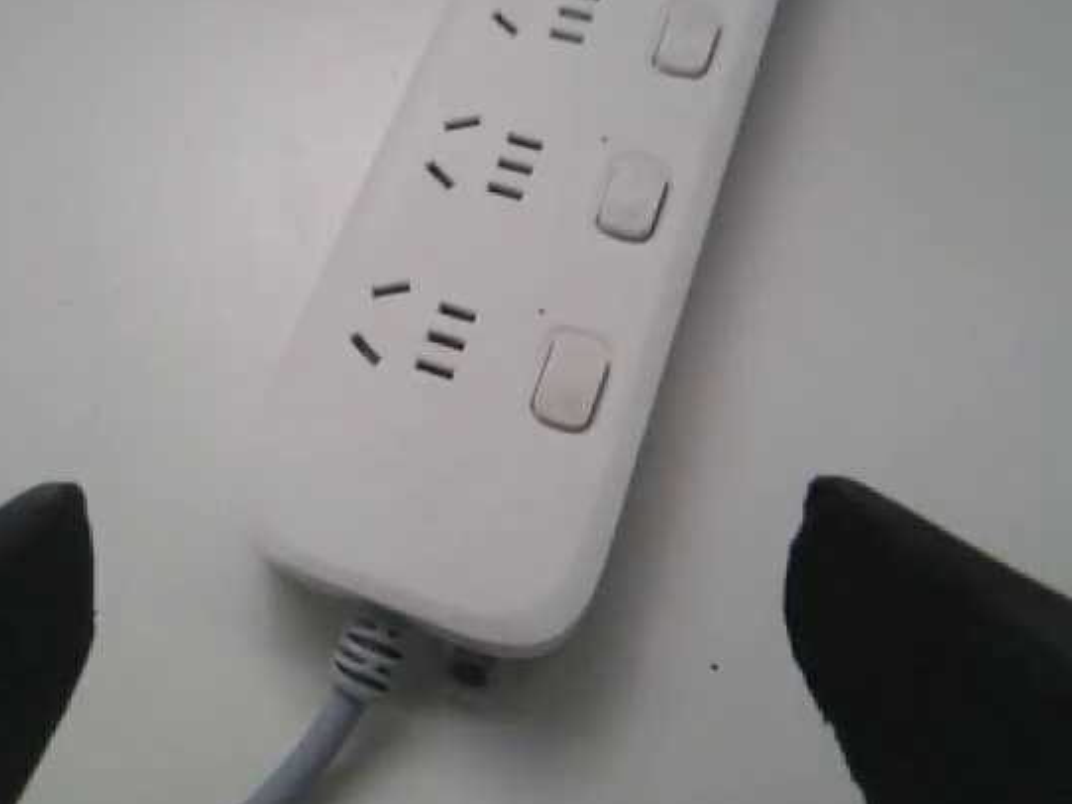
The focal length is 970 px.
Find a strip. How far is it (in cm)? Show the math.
Location: (539, 254)
Opposite edges: (303, 311), (648, 416)
Apparent size = sqrt((648 - 303)^2 + (416 - 311)^2) = 361 px
Actual size: about 7.0 cm
Distance from the camera = focal length * actual size / apparent size = 970 * 7.0 / 361 = 18.8 cm
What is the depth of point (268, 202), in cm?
24.4
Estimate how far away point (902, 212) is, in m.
0.23
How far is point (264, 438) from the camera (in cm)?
18.5
